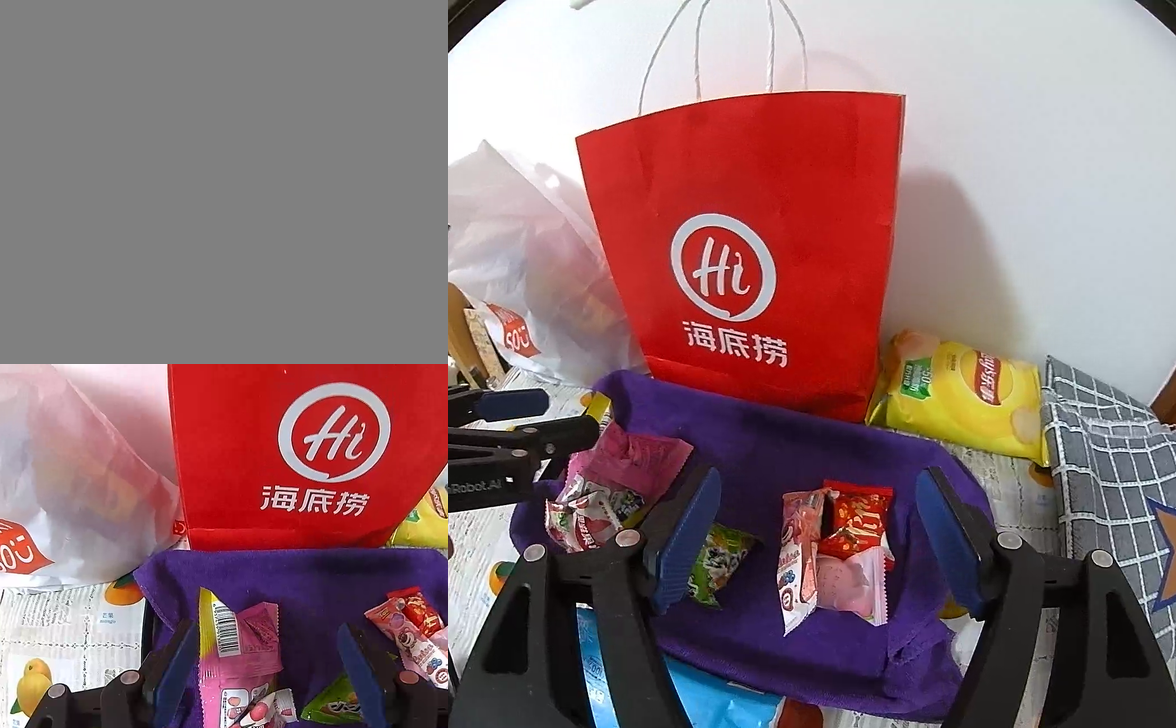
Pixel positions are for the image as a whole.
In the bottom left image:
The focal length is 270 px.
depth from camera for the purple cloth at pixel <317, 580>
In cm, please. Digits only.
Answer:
25.9
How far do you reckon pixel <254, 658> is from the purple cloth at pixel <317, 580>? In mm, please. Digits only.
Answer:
131
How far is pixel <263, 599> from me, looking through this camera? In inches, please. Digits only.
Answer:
9.9
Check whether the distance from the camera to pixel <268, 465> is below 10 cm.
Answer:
no
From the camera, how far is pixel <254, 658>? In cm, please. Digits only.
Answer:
16.0
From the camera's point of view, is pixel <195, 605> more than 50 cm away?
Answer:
no
